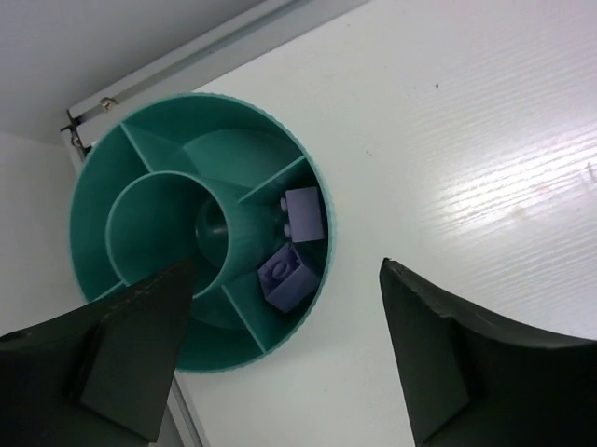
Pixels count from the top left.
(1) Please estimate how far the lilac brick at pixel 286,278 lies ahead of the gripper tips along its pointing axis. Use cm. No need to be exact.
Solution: 4 cm
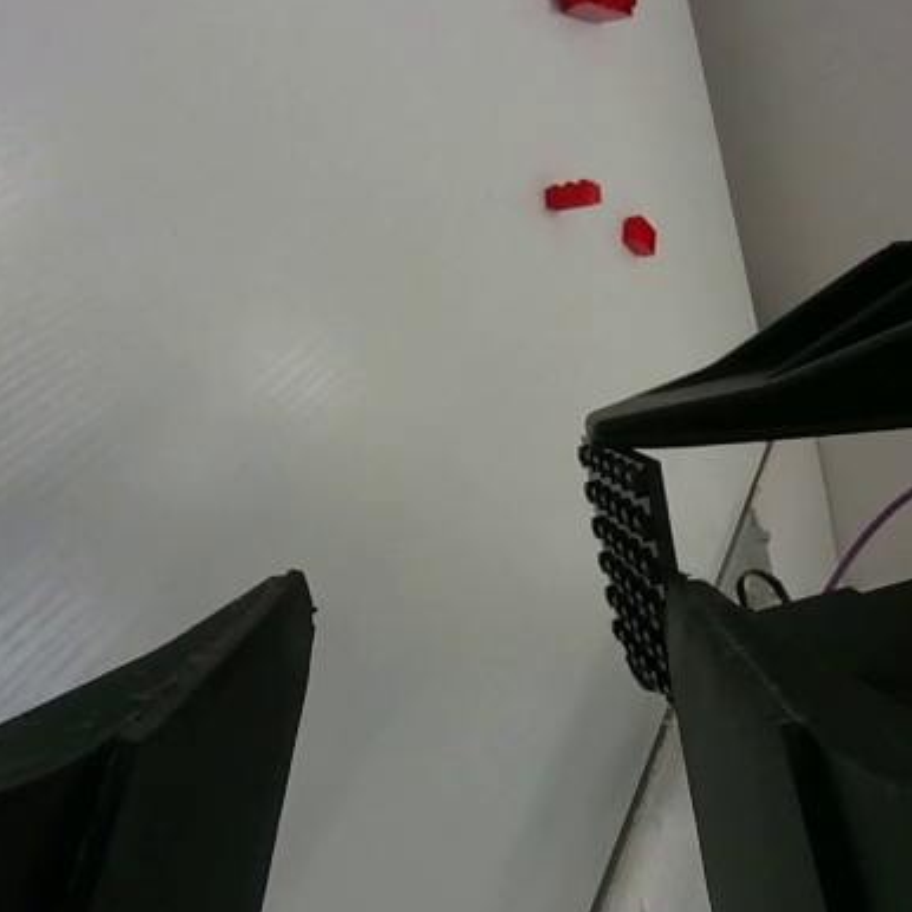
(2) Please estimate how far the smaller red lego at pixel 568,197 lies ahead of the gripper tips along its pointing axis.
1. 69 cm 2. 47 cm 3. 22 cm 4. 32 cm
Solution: 4
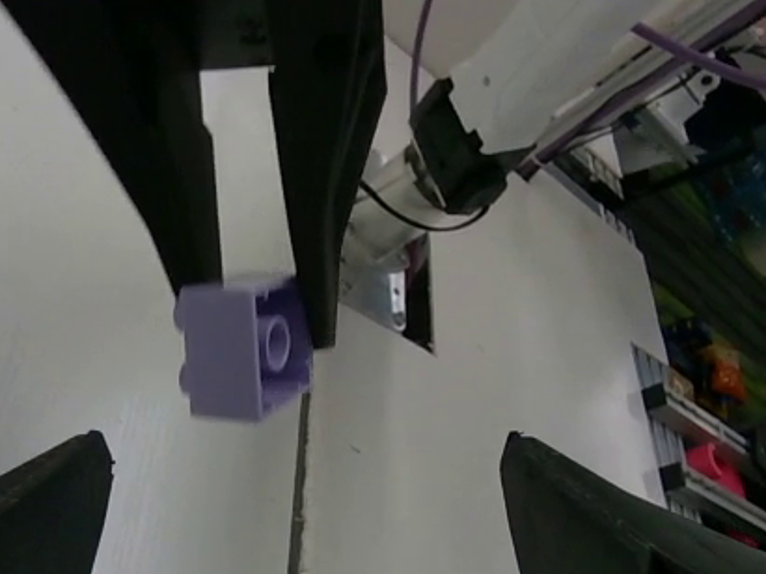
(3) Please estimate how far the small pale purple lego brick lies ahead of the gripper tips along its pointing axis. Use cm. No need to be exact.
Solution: 3 cm
